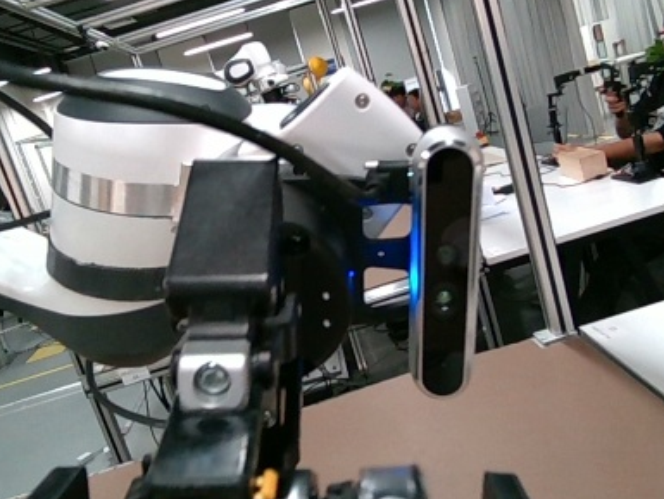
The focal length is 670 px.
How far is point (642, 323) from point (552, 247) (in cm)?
20.8

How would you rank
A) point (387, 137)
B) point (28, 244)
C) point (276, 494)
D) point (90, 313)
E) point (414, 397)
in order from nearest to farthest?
point (276, 494)
point (387, 137)
point (90, 313)
point (28, 244)
point (414, 397)

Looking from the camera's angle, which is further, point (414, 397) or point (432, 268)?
point (414, 397)

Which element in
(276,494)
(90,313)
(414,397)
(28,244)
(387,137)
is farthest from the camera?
(414,397)

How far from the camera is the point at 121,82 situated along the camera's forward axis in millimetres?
276

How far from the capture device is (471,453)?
0.952 m

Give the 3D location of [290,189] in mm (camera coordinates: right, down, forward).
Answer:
(-17, -25, 275)

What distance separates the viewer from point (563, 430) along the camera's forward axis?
0.938m

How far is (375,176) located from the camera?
0.274 m

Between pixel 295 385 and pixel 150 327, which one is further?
pixel 150 327

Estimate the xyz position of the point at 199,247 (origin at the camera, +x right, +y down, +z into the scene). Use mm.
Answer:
(-44, -1, 222)

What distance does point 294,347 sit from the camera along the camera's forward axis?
0.241 meters

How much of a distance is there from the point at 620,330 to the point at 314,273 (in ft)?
3.484

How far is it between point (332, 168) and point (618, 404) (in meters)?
0.837

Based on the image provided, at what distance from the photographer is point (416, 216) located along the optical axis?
0.830ft

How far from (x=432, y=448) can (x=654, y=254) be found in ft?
4.669

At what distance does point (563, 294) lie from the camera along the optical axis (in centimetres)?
121.8

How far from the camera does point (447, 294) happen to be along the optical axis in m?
0.259

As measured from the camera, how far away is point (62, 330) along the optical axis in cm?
34.9

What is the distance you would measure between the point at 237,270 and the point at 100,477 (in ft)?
3.783

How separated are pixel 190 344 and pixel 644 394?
0.923 meters

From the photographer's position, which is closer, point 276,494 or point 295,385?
point 276,494

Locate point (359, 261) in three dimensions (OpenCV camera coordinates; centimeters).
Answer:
(1.2, 0.5, 28.9)
